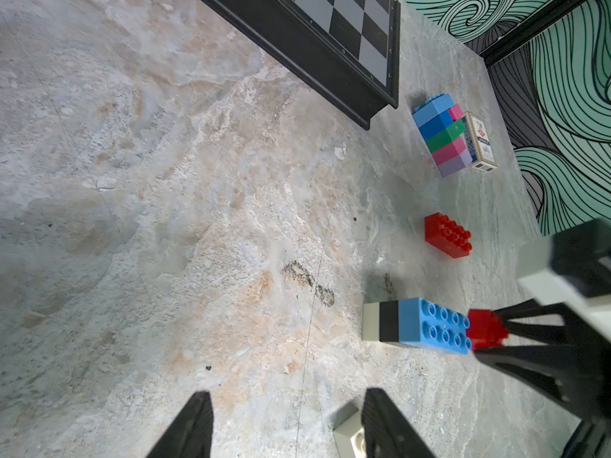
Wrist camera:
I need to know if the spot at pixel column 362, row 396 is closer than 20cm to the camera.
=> no
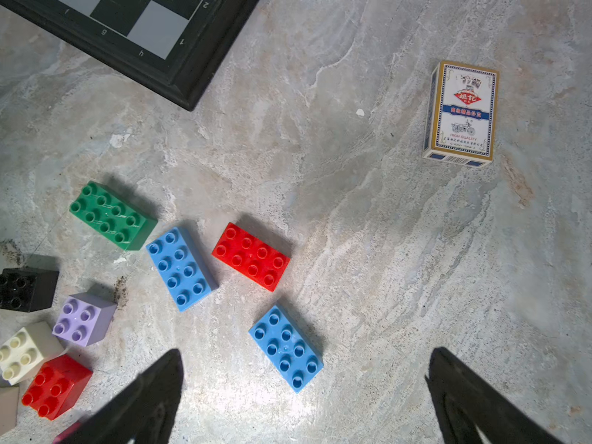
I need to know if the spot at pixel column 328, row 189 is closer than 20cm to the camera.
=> no
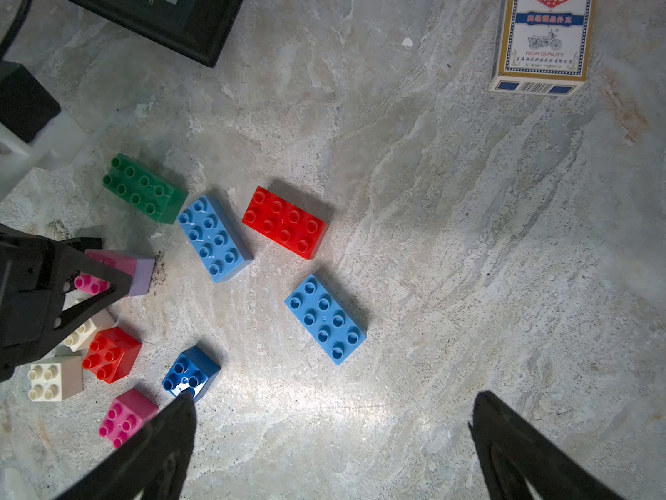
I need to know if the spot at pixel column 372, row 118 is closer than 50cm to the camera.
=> yes
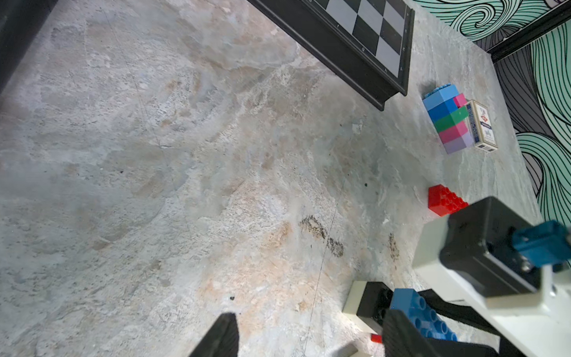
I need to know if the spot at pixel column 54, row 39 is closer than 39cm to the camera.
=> yes
